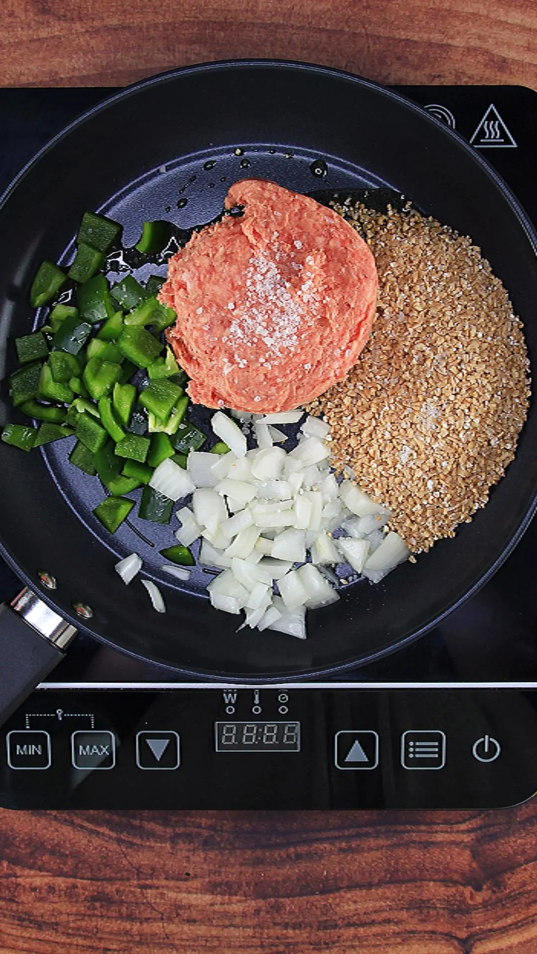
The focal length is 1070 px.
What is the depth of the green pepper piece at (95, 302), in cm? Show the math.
Edges: (89, 279), (99, 323)
True size ≈ 2.2 cm
Size in the image = sqrt((99 - 89)^2 + (323 - 279)^2) = 45 px
Depth = focal length * true size / size in the image = 1070 * 2.2 / 45 = 52.3 cm
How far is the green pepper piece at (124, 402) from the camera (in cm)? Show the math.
Edges: (129, 384), (124, 427)
True size ≈ 2.1 cm
Size in the image = sqrt((129 - 124)^2 + (427 - 384)^2) = 43 px
Depth = focal length * true size / size in the image = 1070 * 2.1 / 43 = 52.3 cm
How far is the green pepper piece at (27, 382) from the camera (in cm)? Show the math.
Edges: (28, 364), (20, 406)
True size ≈ 2.1 cm
Size in the image = sqrt((28 - 20)^2 + (406 - 364)^2) = 43 px
Depth = focal length * true size / size in the image = 1070 * 2.1 / 43 = 52.3 cm
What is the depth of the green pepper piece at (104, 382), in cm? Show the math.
Edges: (97, 358), (97, 401)
True size ≈ 2.1 cm
Size in the image = 401 - 358 = 43 px
Depth = focal length * true size / size in the image = 1070 * 2.1 / 43 = 52.3 cm
